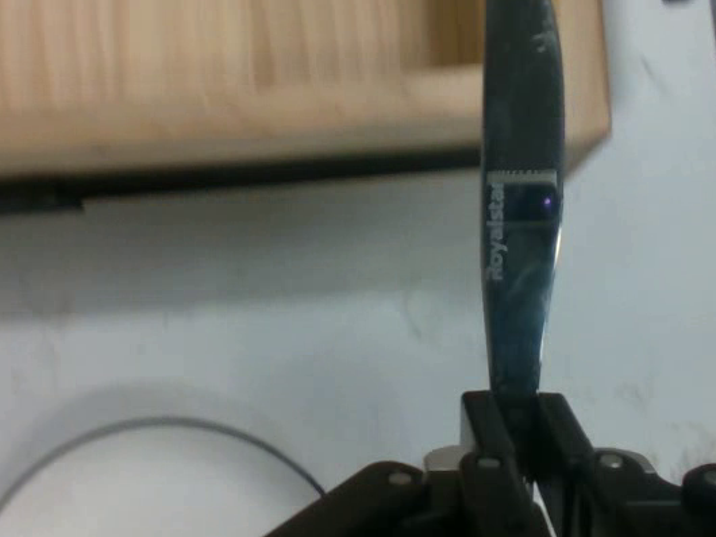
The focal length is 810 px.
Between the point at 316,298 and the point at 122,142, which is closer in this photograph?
the point at 122,142

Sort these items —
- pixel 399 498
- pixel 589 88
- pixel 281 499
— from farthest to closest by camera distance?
pixel 281 499
pixel 589 88
pixel 399 498

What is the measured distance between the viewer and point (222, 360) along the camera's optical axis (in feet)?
1.208

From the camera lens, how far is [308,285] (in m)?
0.370

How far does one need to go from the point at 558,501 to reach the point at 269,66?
0.918 ft

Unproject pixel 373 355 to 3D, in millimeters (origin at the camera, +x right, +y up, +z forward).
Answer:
(7, -39, 364)

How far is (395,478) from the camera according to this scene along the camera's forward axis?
133 millimetres

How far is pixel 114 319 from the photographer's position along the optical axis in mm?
374

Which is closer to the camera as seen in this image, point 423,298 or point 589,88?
point 589,88

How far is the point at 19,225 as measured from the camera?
382mm

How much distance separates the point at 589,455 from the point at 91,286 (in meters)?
0.286

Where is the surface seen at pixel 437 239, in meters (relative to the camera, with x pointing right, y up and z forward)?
(0.036, 0.013, 0.368)

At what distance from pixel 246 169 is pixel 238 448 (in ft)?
0.412

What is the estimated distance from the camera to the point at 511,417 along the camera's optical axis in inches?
6.88

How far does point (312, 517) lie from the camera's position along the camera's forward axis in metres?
0.120

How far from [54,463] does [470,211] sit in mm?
214

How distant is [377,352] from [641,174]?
0.142m

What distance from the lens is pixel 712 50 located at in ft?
1.222

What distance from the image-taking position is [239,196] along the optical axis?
37.7 centimetres

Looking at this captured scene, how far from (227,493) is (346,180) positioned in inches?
5.88

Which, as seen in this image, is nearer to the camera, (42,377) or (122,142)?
(122,142)

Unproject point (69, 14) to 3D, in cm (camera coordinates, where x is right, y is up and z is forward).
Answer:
(-13.3, 11.8, 38.8)

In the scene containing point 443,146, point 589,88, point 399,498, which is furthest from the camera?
point 443,146
